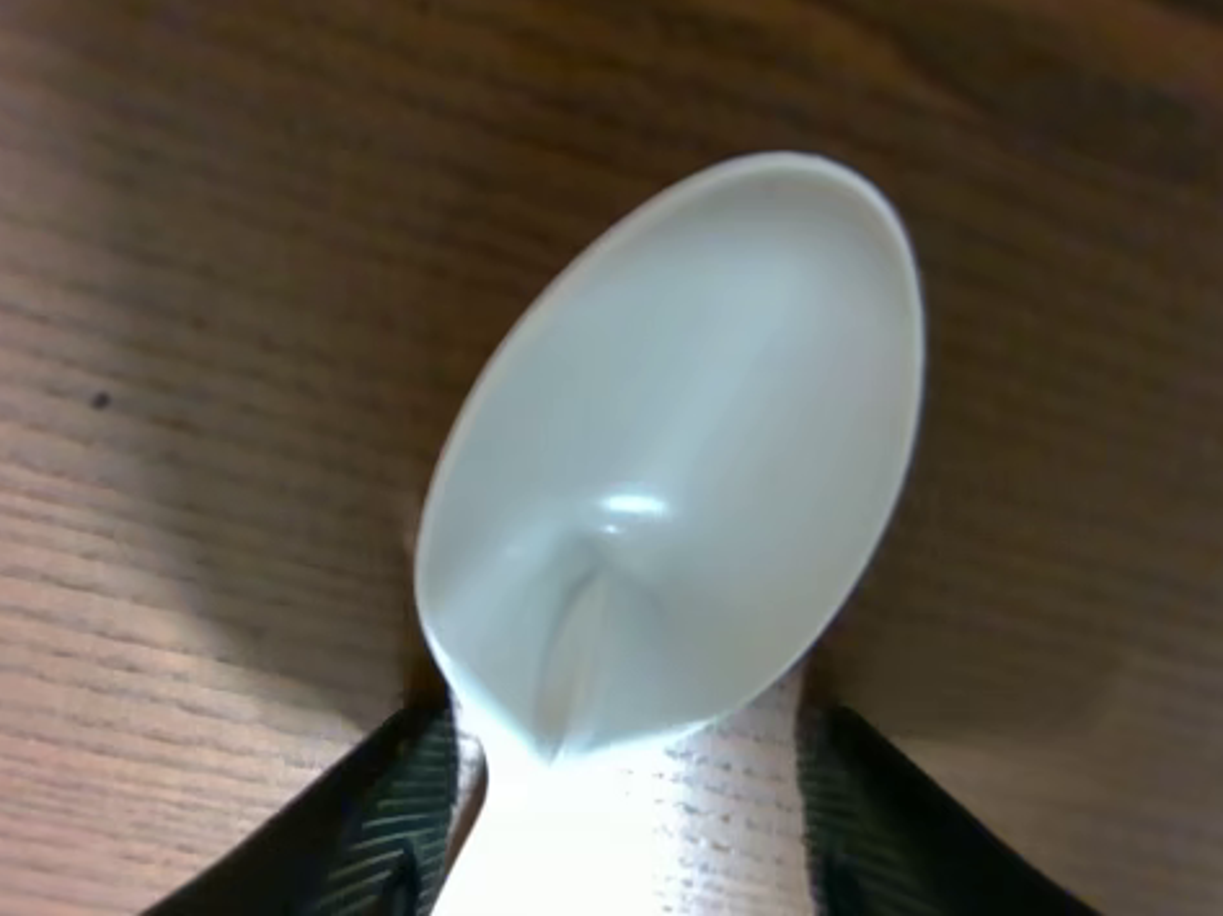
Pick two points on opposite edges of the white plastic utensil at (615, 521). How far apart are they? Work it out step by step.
Physical size ≈ 4.1 cm
Endpoints: (458, 420), (808, 646)
Apparent size = √((808 - 458)² + (646 - 420)²) = 417 px
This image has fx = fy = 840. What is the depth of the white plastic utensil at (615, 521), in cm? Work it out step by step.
Depth = focal length × physical size / apparent size = 840 × 4.1 / 417 = 8.3 cm
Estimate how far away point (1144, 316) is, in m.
0.08
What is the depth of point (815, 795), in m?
0.09
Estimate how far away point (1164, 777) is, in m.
0.10
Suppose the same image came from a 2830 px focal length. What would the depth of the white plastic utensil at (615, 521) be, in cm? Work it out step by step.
Depth = focal length × physical size / apparent size = 2830 × 4.1 / 417 = 27.8 cm
